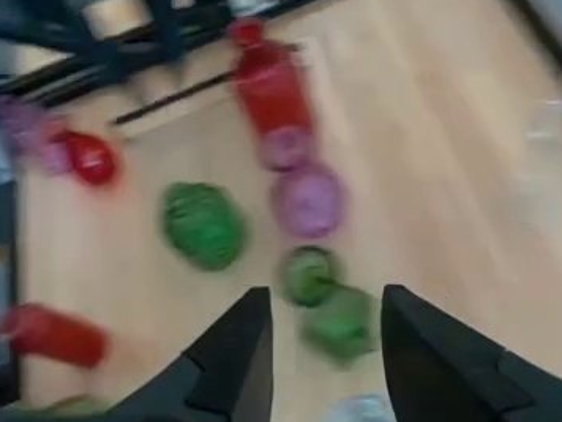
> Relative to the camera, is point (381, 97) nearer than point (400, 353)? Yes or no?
No.
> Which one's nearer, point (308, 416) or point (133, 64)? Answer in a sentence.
Out of point (308, 416) and point (133, 64), closest to the camera is point (308, 416).
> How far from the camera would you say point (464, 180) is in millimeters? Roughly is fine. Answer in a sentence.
The scene depth at point (464, 180) is 582 millimetres.
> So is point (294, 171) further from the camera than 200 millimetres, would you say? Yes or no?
Yes.
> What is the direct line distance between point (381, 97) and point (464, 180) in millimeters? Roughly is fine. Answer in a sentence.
The real-world distance between point (381, 97) and point (464, 180) is approximately 156 millimetres.
